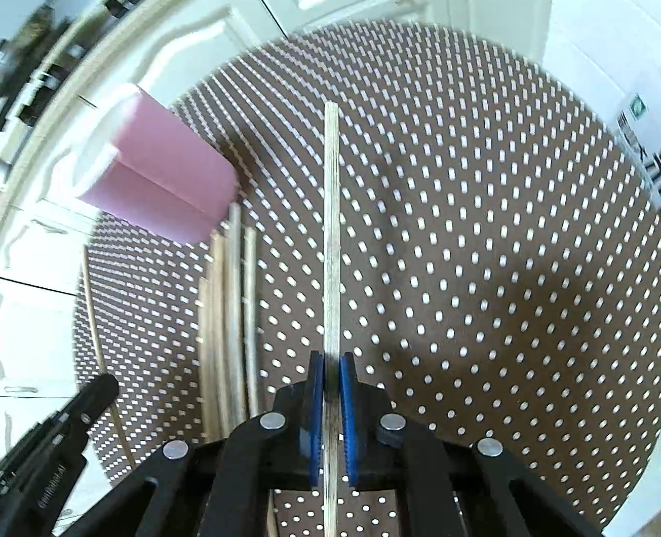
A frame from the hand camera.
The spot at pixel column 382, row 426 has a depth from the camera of 2.9 inches.
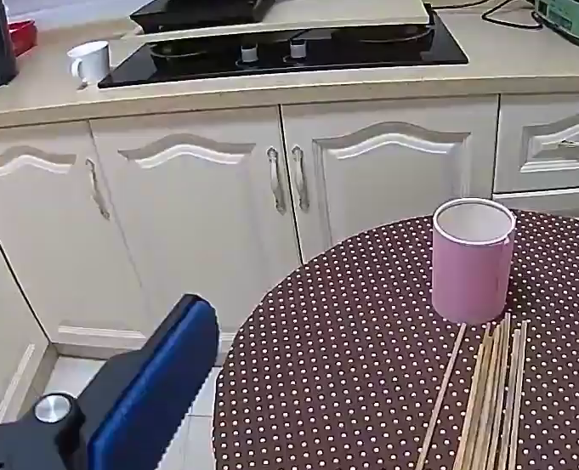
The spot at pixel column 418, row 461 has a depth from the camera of 15.2 inches.
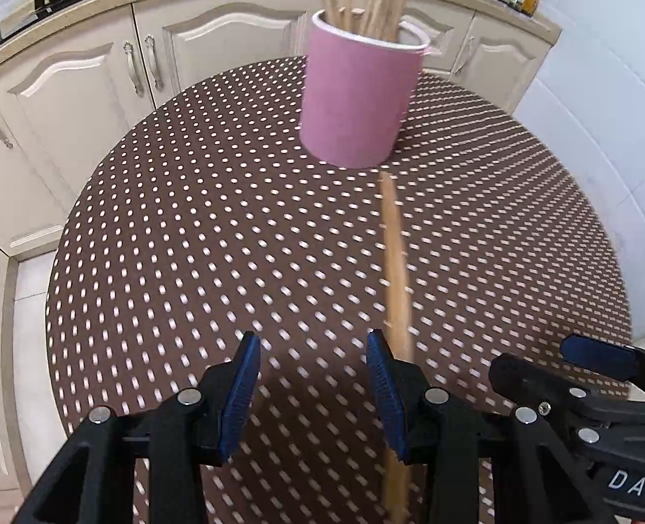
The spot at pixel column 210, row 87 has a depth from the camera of 10.5 inches.
